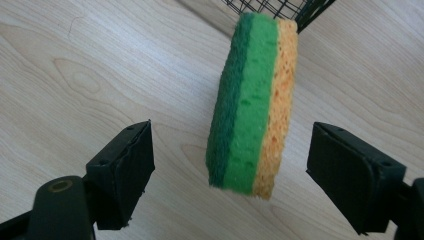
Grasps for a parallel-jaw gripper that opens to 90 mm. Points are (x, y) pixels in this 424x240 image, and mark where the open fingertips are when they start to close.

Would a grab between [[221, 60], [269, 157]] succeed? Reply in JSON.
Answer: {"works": false, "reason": "finger_hits_object"}

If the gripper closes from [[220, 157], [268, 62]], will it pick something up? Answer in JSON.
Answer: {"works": false, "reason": "too_narrow"}

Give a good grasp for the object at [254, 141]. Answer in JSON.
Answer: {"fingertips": [[192, 94], [296, 122]]}

